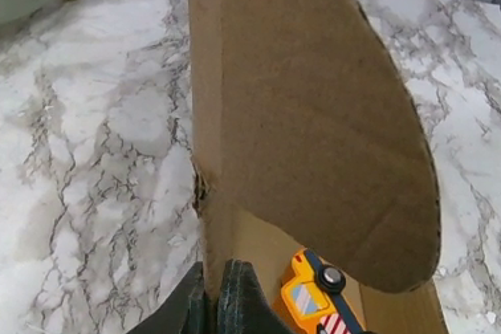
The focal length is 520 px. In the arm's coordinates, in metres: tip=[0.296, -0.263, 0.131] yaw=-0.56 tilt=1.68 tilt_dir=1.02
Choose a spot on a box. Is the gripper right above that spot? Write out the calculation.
Box: at (312, 155)
Where the gripper would land: (219, 274)
Gap right in the picture ~ 0.013 m
Gap up in the picture ~ -0.014 m, ignoring height (the point only appears above the landing spot because of the viewpoint)
Picture right, in the arm's axes = (cos(yaw), sin(yaw)) = (cos(-0.56), sin(-0.56)) = (0.847, -0.531)
Picture up, in the arm's axes = (-sin(yaw), cos(yaw)) = (0.531, 0.847)
Move = gap right * picture right + gap up * picture up = 0.013 * (0.847, -0.531) + (-0.014) * (0.531, 0.847) = (0.004, -0.019) m
Target = tip + move = (0.296, -0.263) + (0.004, -0.019) = (0.300, -0.282) m
Distance to move = sqrt(0.004**2 + (-0.019)**2) = 0.019 m
Lined up (within 0.02 m)? 0.019 < 0.02, so yes
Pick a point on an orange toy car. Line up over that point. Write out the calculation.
Orange toy car: at (312, 302)
Where the gripper would land: (219, 274)
Gap right in the picture ~ 0.052 m
Gap up in the picture ~ 0.058 m, ignoring height (the point only appears below the landing spot because of the viewpoint)
Picture right, in the arm's axes = (cos(yaw), sin(yaw)) = (cos(-0.56), sin(-0.56)) = (0.847, -0.531)
Picture up, in the arm's axes = (-sin(yaw), cos(yaw)) = (0.531, 0.847)
Move = gap right * picture right + gap up * picture up = 0.052 * (0.847, -0.531) + 0.058 * (0.531, 0.847) = (0.075, 0.022) m
Target = tip + move = (0.296, -0.263) + (0.075, 0.022) = (0.371, -0.241) m
Distance to move = sqrt(0.075**2 + 0.022**2) = 0.078 m
Lined up already (within 0.02 m)? 0.078 >= 0.02, so no
